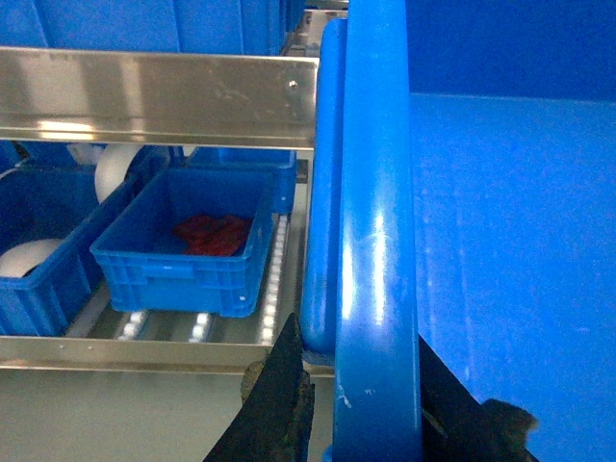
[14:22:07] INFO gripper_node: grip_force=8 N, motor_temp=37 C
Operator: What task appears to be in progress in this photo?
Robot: A gripper appears to be handling a long blue object in front of the shelving.
Operator: Say the depth of the spot at pixel <507, 361>. Measure in metres.
Robot: It's about 0.216m away.
Operator: How much further away from here is the spot at pixel <95, 189> than the spot at pixel <350, 109>, in metres?
Robot: 0.943m behind.
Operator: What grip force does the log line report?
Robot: 8 N
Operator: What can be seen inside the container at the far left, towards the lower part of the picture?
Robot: It is a white, rounded object whose exact identity is unclear.
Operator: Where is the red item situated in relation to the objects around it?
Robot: The red item is in an open blue bin on the metal shelving.
Operator: distance the spot at pixel <398, 111> and the grey roller-rail shelf seen at <274, 279>
Measure in metres.
Robot: Close to 0.887m.
Operator: Can you tell if the spot at pixel <381, 222> is closer to the camera than the grey roller-rail shelf seen at <274, 279>? Answer yes or no.
Robot: Yes.
